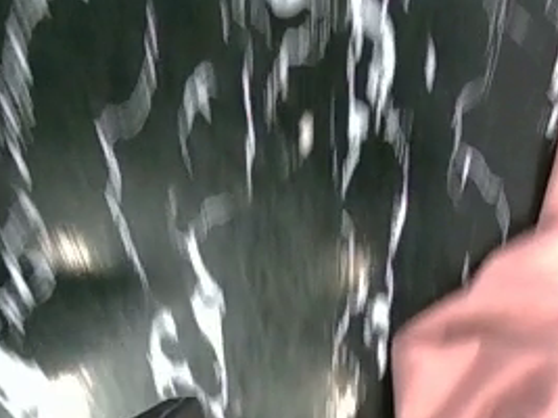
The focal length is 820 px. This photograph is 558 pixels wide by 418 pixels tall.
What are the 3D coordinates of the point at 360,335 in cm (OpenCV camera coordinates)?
(3.0, 4.6, 29.7)

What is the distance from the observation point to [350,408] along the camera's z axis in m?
0.296

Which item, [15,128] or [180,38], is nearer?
[15,128]

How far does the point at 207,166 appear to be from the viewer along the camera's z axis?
272mm

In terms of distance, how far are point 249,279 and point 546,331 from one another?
0.119 meters

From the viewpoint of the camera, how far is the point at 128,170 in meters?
0.262

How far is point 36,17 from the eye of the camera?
251 millimetres

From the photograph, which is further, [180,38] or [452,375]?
[452,375]

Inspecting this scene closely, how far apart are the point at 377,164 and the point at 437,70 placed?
1.77 inches

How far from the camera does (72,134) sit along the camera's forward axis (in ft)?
0.837

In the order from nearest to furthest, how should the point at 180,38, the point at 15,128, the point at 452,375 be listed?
the point at 15,128 → the point at 180,38 → the point at 452,375

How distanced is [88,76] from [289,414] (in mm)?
127

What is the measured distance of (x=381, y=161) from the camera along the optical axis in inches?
11.84

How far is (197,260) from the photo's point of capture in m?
0.271

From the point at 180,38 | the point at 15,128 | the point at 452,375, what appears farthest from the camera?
the point at 452,375

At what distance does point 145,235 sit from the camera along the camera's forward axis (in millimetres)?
264

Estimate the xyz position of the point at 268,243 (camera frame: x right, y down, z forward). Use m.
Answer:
(-0.003, 0.012, 0.281)

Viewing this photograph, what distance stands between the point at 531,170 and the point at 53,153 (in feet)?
0.611

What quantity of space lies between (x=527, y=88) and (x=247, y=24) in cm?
12.3

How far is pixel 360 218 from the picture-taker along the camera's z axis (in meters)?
0.297

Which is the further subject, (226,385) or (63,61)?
(226,385)

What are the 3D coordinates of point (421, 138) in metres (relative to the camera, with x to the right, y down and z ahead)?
(0.053, -0.026, 0.308)
